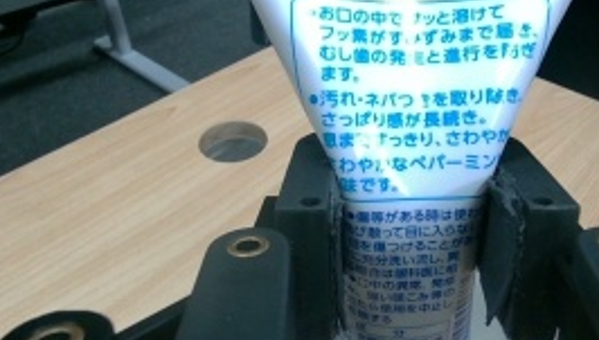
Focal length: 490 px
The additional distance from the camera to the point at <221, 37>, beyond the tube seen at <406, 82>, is 181.0 centimeters.
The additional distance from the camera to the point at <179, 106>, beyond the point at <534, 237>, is 33.7 centimeters.
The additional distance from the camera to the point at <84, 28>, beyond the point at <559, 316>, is 186.1 centimeters.
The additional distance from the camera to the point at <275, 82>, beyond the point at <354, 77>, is 34.8 centimeters.
